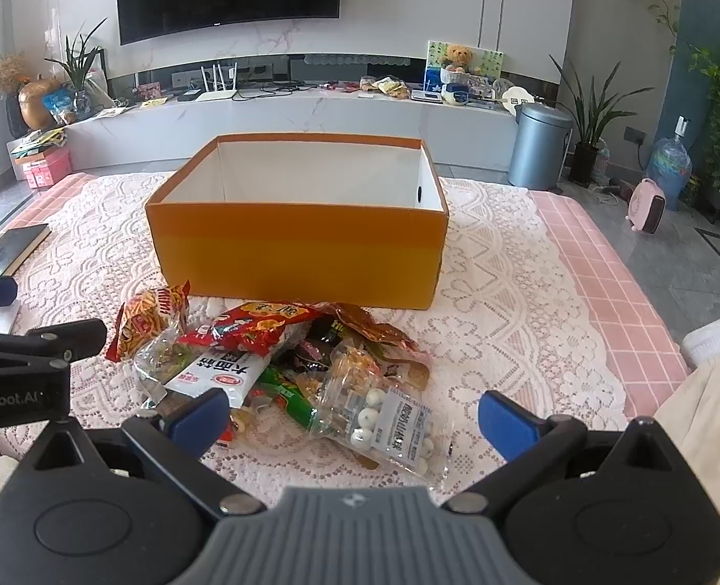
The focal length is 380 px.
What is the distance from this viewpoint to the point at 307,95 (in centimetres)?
164.4

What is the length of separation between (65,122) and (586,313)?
257.1 cm

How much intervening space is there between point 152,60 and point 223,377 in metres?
2.228

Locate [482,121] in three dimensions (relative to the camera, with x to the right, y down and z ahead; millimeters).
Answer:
(567, -799, 1613)

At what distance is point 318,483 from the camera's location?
0.857 feet

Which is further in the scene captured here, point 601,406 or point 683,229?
point 683,229

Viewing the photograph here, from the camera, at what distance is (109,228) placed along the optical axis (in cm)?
51.7

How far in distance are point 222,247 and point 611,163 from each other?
94.57 inches

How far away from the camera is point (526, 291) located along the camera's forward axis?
44.0 centimetres

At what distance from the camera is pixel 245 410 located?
283 millimetres

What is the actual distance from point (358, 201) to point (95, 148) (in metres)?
2.037

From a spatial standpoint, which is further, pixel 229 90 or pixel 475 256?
pixel 229 90

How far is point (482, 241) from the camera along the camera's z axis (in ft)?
1.695

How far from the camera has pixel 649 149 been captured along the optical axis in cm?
179.8

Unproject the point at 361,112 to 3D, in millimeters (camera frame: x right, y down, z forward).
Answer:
(8, -826, 1647)

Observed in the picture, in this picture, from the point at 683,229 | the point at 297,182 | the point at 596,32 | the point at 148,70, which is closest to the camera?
the point at 297,182

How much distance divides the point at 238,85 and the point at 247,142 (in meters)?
1.599

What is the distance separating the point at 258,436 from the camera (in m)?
0.288

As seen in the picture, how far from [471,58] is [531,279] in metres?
1.669

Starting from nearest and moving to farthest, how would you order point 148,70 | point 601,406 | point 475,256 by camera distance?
point 601,406, point 475,256, point 148,70

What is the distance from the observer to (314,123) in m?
1.687

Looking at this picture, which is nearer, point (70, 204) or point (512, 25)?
point (70, 204)

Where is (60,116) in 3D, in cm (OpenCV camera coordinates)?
(-178.0, -106.8, 160.6)
